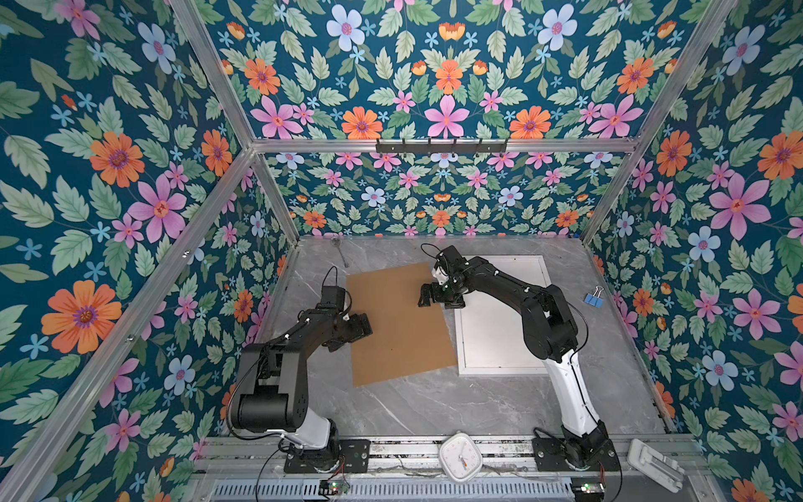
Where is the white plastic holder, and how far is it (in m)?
(646, 459), 0.724 m
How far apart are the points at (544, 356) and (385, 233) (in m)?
0.82
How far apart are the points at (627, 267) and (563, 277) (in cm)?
19.7
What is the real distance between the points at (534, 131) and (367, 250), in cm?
70.5
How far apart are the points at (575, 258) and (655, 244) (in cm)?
28.5
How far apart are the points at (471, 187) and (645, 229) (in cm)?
55.8
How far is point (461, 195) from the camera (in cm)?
111.3
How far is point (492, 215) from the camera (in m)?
1.18
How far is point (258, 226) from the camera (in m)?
1.03
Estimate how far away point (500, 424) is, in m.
0.80
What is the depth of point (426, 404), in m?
0.84
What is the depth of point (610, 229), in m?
1.12
